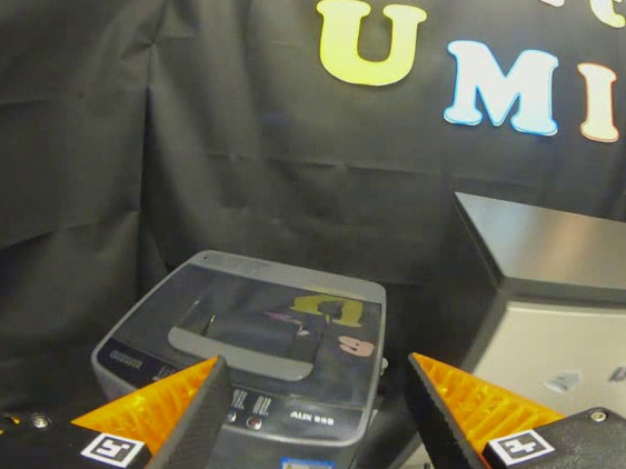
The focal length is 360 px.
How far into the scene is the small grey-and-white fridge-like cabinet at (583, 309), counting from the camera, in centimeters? 25.4 centimeters.
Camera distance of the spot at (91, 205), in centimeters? 85.0 centimeters.
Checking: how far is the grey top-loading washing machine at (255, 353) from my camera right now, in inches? 19.3 inches.
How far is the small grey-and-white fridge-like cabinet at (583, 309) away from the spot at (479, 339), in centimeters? 10.3 centimeters.
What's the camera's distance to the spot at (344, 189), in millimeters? 1045 millimeters.
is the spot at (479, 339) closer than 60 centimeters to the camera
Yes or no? Yes.
